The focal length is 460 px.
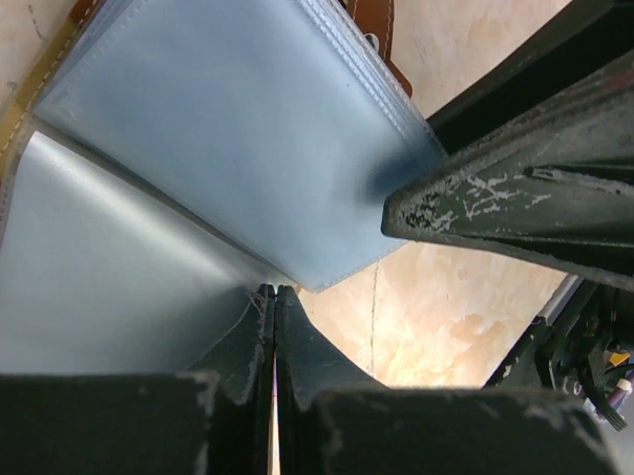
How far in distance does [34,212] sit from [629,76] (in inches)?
5.06

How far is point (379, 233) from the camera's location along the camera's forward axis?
5.30 inches

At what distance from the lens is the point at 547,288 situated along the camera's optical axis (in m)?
0.30

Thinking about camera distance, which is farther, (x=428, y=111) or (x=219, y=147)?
(x=428, y=111)

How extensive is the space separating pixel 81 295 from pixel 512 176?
4.26 inches

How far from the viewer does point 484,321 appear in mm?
253

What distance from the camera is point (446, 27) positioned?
0.20 meters

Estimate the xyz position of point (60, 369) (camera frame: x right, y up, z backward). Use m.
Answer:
(-0.067, -0.035, -0.112)

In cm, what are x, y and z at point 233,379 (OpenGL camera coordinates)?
(-1.4, -2.4, -7.5)

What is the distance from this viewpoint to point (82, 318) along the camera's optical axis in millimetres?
113

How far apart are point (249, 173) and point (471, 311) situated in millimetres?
169

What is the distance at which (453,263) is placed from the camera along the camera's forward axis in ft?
0.75

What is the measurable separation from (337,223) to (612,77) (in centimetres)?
7.0

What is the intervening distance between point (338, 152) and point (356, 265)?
4.0 cm

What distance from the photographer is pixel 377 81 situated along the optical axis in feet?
0.35

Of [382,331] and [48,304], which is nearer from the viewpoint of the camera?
[48,304]

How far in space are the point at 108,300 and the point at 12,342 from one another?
0.080 feet

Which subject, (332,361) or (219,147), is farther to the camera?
(219,147)

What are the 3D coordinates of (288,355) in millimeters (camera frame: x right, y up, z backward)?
(-6, -23, -88)

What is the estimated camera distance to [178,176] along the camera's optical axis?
0.377 feet

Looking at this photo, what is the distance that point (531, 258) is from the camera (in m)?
0.12

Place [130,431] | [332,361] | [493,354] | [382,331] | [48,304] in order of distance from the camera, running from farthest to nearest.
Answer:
[493,354]
[382,331]
[48,304]
[332,361]
[130,431]

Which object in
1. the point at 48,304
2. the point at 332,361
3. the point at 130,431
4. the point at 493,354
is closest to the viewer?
the point at 130,431
